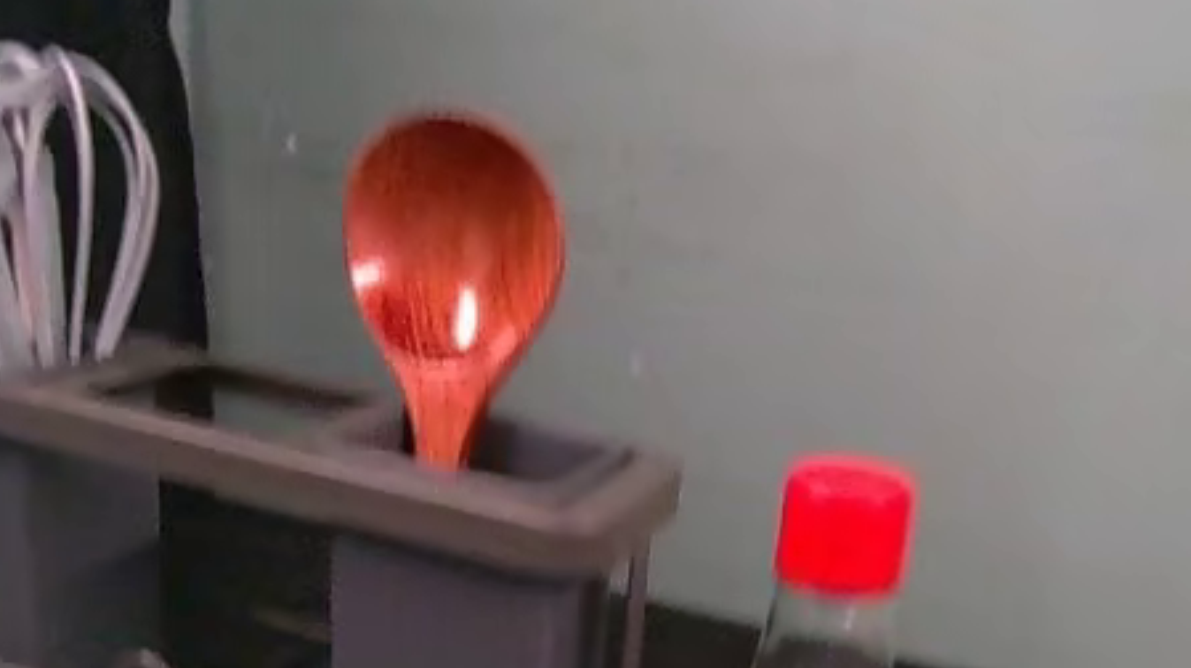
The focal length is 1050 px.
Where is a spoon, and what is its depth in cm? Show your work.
Position in the image: (454, 237)
Endpoints: (412, 120), (499, 382)
Size in pixels = sqrt((499 - 412)**2 + (382 - 120)**2) = 276 px
Real size ~ 7.0 cm
Depth = focal length * real size / size in pixels = 1050 * 7.0 / 276 = 26.6 cm
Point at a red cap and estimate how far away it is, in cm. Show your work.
Position in the image: (844, 534)
Endpoints: (784, 518), (907, 532)
Size in pixels = sqrt((907 - 784)**2 + (532 - 518)**2) = 124 px
Real size ~ 2.7 cm
Depth = focal length * real size / size in pixels = 1050 * 2.7 / 124 = 22.9 cm
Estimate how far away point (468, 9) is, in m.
0.803
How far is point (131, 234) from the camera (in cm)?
29.4
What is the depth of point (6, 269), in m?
0.277
